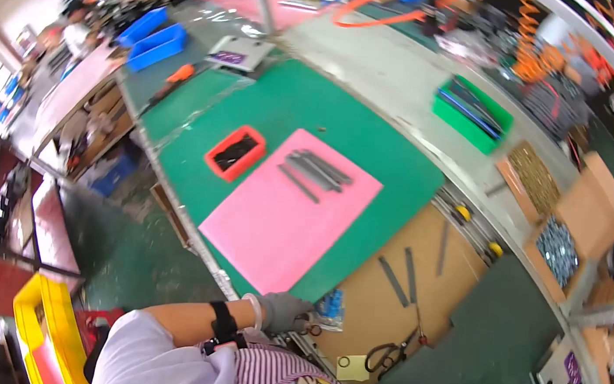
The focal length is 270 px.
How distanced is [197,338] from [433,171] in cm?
67.4

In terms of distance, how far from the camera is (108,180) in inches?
64.27

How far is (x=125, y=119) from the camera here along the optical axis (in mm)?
1474

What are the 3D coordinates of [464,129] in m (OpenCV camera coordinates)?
(0.467, -0.191, 0.682)

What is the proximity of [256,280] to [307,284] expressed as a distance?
11.4 centimetres

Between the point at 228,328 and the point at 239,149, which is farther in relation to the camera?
the point at 239,149

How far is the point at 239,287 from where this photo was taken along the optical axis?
57.8 cm

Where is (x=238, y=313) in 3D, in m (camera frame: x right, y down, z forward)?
(-0.099, 0.178, 0.358)

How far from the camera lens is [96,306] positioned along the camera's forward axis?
1283mm

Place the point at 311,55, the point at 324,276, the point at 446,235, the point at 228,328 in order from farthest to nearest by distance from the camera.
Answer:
the point at 311,55 → the point at 446,235 → the point at 324,276 → the point at 228,328

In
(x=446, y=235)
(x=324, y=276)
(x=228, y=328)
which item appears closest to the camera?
(x=228, y=328)

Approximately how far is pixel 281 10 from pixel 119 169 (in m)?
1.600

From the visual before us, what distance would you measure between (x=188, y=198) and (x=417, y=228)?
66.0cm

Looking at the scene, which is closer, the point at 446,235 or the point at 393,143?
the point at 446,235

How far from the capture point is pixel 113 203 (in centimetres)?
163.4

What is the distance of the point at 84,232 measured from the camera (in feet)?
5.122

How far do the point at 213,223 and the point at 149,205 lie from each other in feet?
4.122

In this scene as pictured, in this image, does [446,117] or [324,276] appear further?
[446,117]

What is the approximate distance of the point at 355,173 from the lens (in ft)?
2.192

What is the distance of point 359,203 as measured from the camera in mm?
646

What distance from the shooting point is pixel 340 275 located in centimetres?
59.5

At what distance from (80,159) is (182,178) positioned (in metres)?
1.280

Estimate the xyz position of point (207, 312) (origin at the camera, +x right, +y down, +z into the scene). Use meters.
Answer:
(-0.140, 0.171, 0.337)
